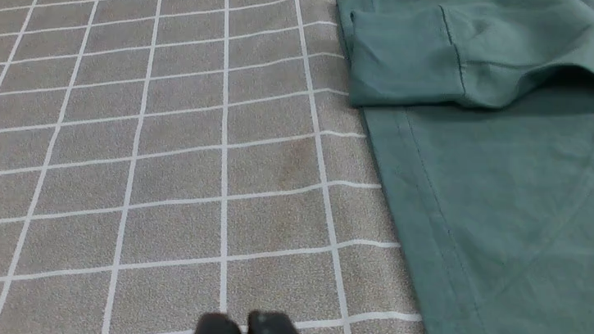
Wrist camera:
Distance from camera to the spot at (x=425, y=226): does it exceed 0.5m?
nope

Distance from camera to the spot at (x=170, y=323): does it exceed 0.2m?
yep

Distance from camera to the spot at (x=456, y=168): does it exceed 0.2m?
yep

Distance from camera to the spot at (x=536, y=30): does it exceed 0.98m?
nope

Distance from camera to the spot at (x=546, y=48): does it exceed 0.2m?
yep

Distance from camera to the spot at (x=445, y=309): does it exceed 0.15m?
yep

